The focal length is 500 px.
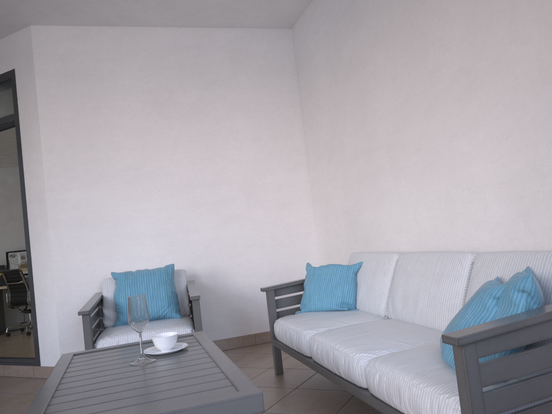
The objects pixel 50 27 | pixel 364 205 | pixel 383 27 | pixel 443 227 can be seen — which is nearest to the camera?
pixel 443 227

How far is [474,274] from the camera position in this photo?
2245 mm

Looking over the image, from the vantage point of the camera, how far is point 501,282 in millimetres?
2046

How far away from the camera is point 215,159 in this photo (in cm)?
447

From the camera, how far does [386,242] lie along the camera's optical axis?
3.43 m

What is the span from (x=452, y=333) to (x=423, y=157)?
164cm

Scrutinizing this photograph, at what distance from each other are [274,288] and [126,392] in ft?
5.90

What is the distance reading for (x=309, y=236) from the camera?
466cm

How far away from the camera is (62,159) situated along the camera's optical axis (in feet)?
13.5

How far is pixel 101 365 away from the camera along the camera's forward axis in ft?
7.10

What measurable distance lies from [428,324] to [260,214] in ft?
7.63

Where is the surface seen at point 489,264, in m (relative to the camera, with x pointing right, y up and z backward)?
(0.93, -0.25, -2.16)

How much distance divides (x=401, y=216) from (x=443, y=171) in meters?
0.54

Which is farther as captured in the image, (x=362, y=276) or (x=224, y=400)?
(x=362, y=276)

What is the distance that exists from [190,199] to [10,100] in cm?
176

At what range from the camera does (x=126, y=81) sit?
431cm

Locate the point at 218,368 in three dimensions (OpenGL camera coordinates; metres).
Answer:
(-0.22, -0.61, -1.88)

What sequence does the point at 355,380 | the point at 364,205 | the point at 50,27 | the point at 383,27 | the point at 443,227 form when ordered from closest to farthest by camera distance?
the point at 355,380 → the point at 443,227 → the point at 383,27 → the point at 364,205 → the point at 50,27

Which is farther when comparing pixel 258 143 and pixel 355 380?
pixel 258 143

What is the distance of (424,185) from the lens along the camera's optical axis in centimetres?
294

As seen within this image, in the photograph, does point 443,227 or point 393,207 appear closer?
point 443,227

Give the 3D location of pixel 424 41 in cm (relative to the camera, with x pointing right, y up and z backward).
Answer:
(84, 93, -281)

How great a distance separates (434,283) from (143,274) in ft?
7.39
